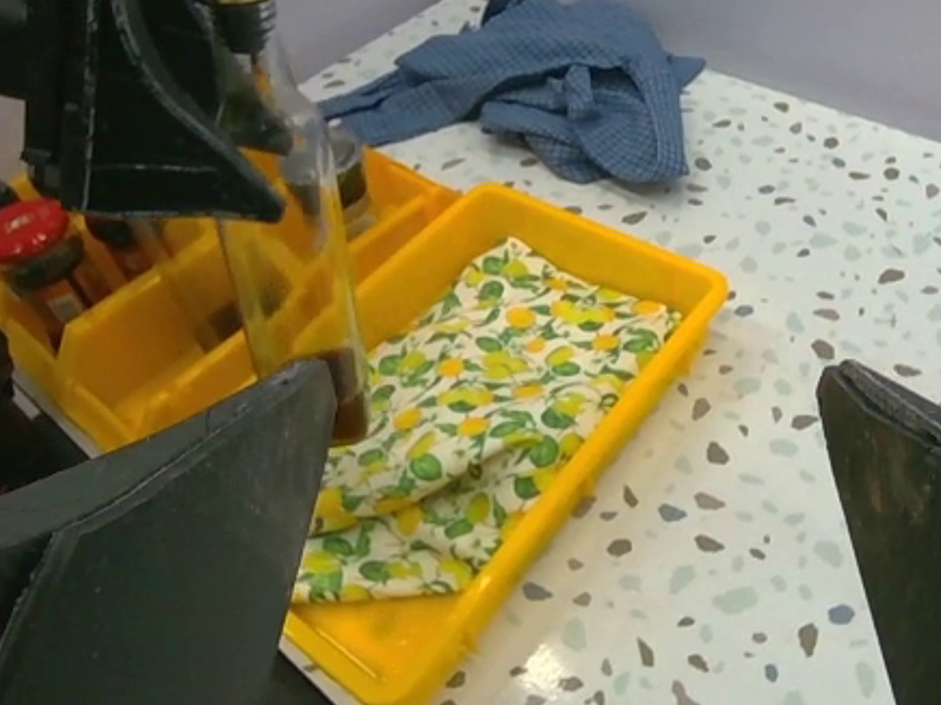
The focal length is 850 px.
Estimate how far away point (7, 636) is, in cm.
6.8
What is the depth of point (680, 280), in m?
0.653
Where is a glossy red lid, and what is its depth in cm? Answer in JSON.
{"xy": [22, 232], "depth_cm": 63.5}
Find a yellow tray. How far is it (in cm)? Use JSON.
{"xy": [440, 628], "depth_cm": 46.1}
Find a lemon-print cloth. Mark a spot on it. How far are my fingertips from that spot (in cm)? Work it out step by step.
Where the fingertips would meet: pixel (571, 370), depth ≈ 14.9 cm
Lemon-print cloth: pixel (487, 394), depth ≈ 59.4 cm
Forward = object depth − fingertip depth = 59.4 − 14.9 = 44.5 cm
Right of the fingertips ≈ -6.2 cm
Down from the fingertips ≈ 7.0 cm
Straight-line distance = √(forward² + right² + down²) = √(44.5² + (-6.2)² + 7.0²) = 45.5 cm
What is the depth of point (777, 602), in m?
0.519
